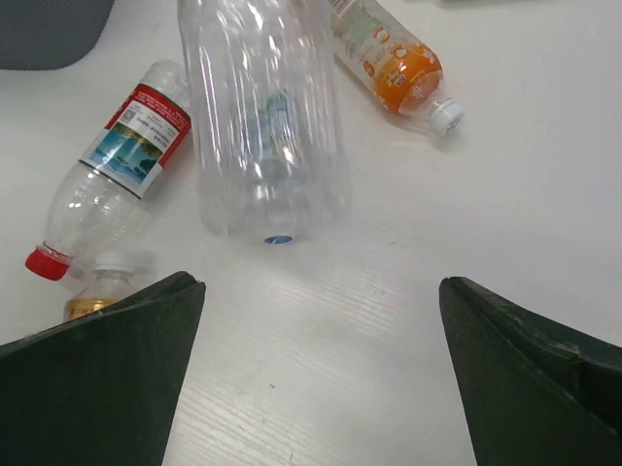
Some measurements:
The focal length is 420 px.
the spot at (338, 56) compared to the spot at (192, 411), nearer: spot at (192, 411)
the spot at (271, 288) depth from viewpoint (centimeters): 38
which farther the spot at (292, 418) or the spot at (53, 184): spot at (53, 184)
